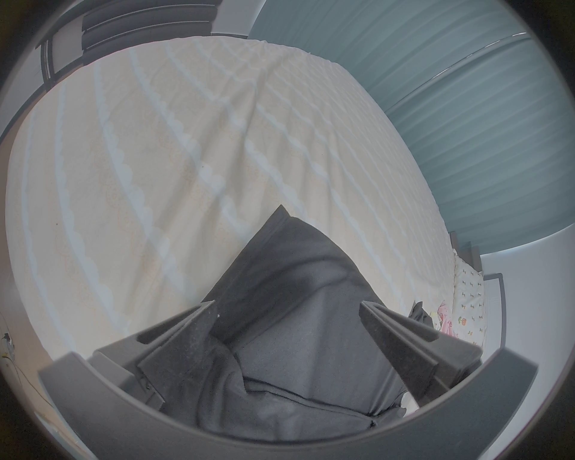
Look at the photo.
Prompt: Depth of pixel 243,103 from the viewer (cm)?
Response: 18.9 cm

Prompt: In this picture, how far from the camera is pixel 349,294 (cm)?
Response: 20.1 cm

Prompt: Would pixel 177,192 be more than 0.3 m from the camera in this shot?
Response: no

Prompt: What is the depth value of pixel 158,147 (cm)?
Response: 13.0 cm

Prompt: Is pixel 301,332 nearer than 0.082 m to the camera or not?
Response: no

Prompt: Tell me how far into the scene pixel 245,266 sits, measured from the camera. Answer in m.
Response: 0.145 m

